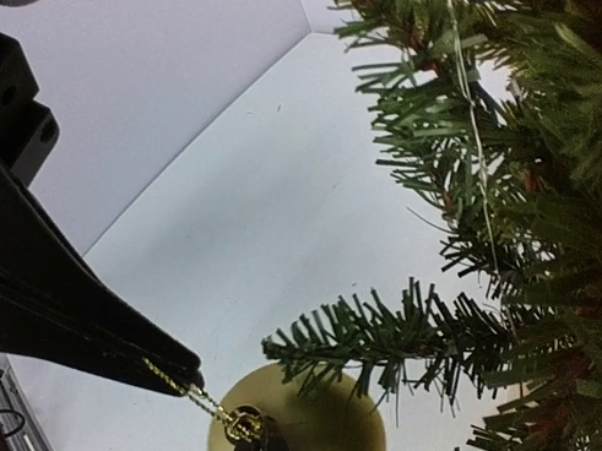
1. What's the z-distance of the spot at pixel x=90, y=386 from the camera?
15.3 in
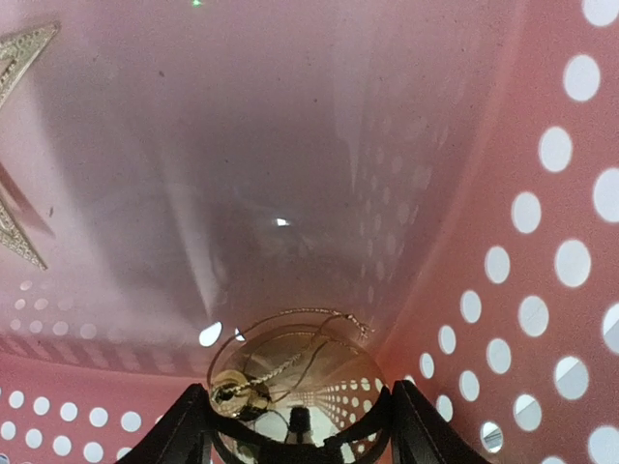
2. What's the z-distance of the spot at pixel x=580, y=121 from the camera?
1.6 in
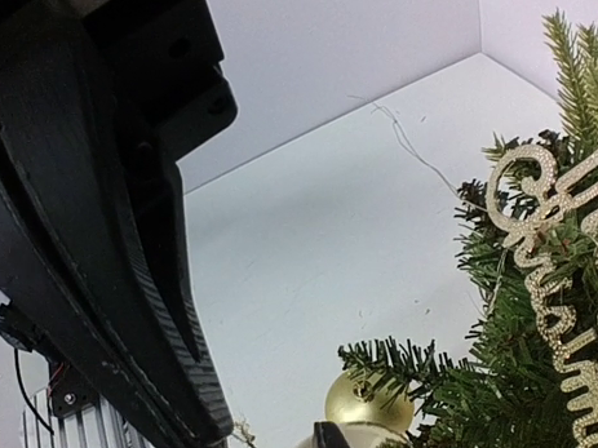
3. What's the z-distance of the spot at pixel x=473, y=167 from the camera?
21.8 in
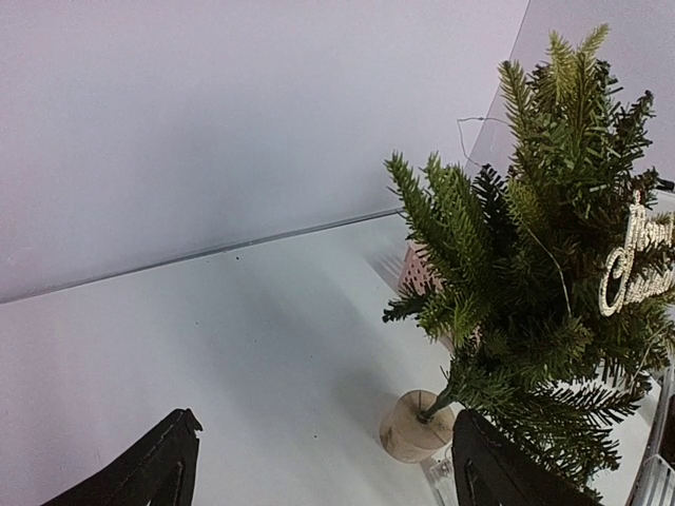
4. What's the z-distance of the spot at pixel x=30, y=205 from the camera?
13.4 in
